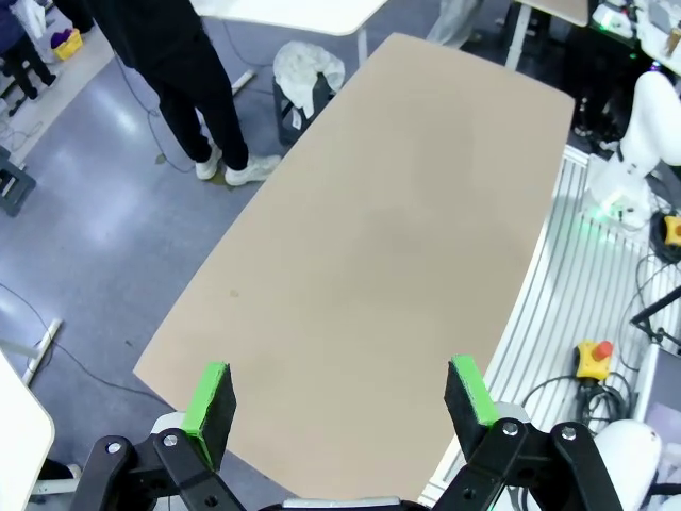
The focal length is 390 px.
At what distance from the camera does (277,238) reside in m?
0.798

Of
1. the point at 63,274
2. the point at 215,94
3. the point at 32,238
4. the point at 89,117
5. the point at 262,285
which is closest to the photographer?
the point at 262,285

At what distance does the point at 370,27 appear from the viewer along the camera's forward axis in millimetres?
2468

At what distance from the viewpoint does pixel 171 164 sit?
6.895 ft

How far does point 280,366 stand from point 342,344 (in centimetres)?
12.1

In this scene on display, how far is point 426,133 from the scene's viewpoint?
883 mm

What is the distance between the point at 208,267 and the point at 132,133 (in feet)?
6.795

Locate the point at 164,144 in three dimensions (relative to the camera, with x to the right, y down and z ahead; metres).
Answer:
(-1.090, -0.746, 2.184)

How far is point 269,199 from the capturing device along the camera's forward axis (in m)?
0.842

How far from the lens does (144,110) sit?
236.7cm

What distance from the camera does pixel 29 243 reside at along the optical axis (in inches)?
79.10

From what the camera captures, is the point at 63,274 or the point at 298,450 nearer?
the point at 298,450

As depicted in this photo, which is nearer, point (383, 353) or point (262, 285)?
point (383, 353)

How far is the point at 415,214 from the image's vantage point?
79.4cm

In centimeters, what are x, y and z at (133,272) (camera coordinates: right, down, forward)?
(-107.1, 4.6, 183.3)

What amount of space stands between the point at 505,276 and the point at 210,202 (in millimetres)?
1630

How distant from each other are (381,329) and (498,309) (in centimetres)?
23.0

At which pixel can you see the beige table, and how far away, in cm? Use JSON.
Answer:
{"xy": [383, 257], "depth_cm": 76.0}
